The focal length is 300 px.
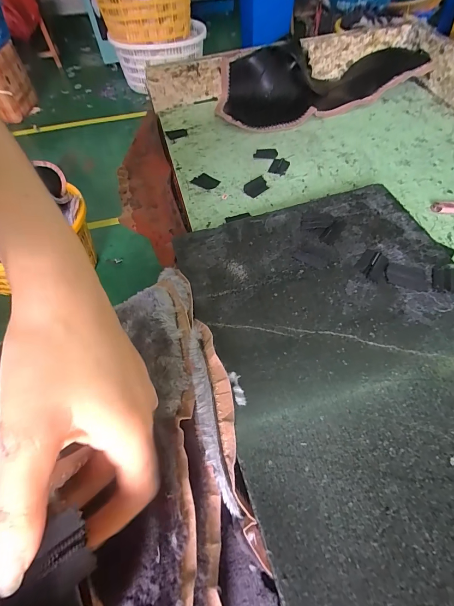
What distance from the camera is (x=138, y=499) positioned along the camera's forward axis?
164 mm

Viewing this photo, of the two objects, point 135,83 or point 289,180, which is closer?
point 289,180

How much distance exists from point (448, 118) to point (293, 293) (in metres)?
0.506

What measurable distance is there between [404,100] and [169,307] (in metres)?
0.623

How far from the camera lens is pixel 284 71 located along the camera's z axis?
577mm

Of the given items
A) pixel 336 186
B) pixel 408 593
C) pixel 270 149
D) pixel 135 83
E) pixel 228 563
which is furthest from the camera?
pixel 135 83

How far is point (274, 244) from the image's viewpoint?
14.49 inches

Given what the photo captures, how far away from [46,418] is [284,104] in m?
0.656

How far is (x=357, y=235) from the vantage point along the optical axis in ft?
1.216

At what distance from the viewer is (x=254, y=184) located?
0.462 meters

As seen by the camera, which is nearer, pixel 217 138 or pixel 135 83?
pixel 217 138

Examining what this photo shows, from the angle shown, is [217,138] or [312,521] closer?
[312,521]

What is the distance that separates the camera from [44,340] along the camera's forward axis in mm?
129

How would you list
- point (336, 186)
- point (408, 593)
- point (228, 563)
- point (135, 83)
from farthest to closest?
point (135, 83) → point (336, 186) → point (228, 563) → point (408, 593)

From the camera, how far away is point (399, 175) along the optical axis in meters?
0.469

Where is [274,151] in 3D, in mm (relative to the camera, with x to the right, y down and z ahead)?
(80, -255, 509)

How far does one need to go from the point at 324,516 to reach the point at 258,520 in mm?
49

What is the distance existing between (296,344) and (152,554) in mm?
204

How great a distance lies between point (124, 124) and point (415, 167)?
6.880 feet

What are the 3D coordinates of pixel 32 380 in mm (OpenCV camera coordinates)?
(-79, 31, 123)

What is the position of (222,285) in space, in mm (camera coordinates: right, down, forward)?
(-5, -19, 339)

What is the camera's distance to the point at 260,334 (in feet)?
1.007

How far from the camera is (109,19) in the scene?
1946 mm
